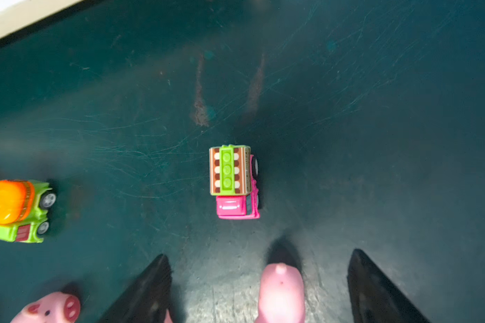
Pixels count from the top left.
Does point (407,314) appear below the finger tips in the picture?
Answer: Yes.
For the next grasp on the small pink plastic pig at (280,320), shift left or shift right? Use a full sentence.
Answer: To line up with the small pink plastic pig at (280,320), the gripper must shift right.
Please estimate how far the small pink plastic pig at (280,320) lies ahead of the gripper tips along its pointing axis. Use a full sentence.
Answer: Counting only the direction the gripper points, the small pink plastic pig at (280,320) is ahead of the jaw tips by 18 millimeters.
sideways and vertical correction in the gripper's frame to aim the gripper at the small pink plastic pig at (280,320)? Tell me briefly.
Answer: It's 18 millimeters to the right and 72 millimeters down.
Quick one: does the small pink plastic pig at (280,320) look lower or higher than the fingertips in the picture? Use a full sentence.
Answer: The small pink plastic pig at (280,320) is lower in the picture.
